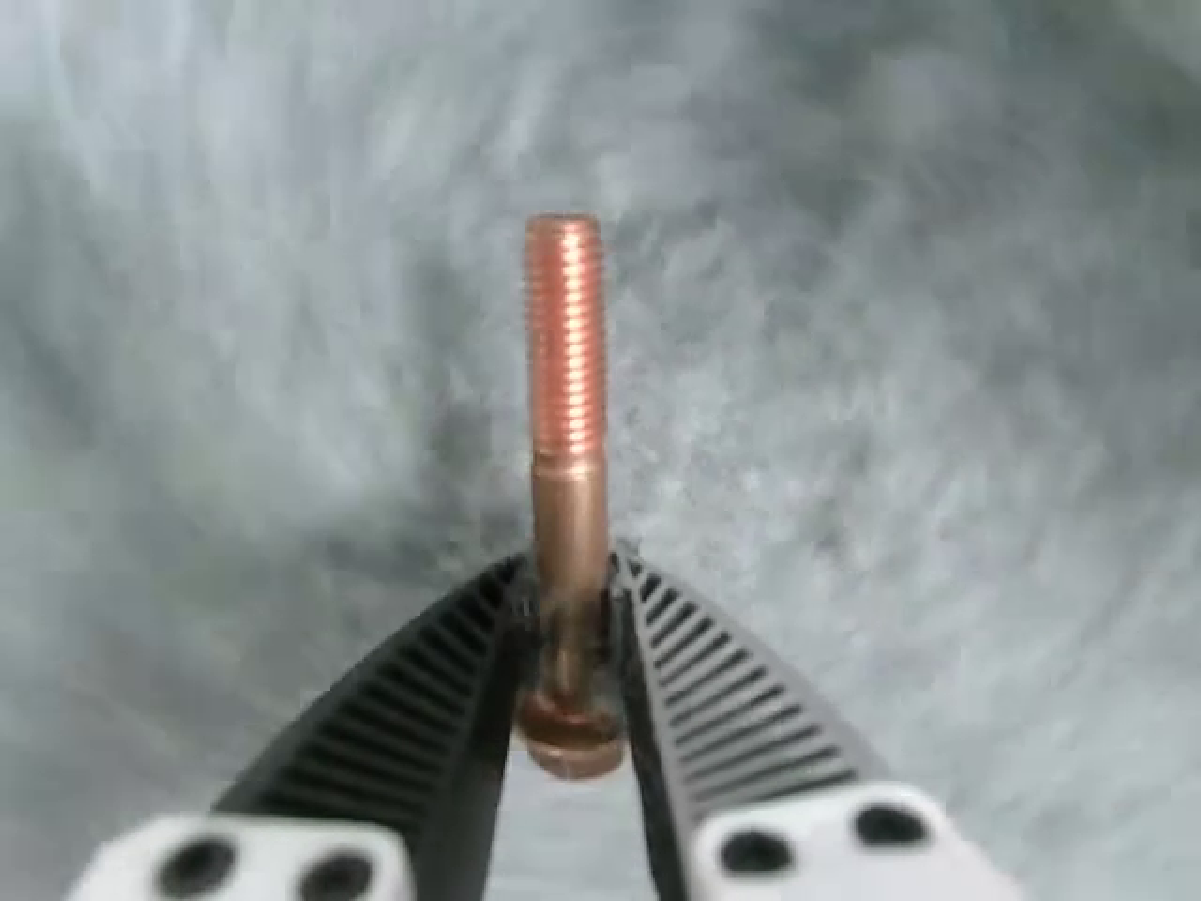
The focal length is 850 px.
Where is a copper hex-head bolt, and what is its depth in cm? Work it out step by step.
Position in the image: (573, 736)
Edges: (549, 214), (572, 775)
Size in the image = sqrt((572 - 549)^2 + (775 - 214)^2) = 561 px
True size ≈ 7.7 cm
Depth = focal length * true size / size in the image = 850 * 7.7 / 561 = 11.7 cm
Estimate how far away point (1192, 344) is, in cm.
11.6
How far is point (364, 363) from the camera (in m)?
0.130
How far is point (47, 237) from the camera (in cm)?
13.1
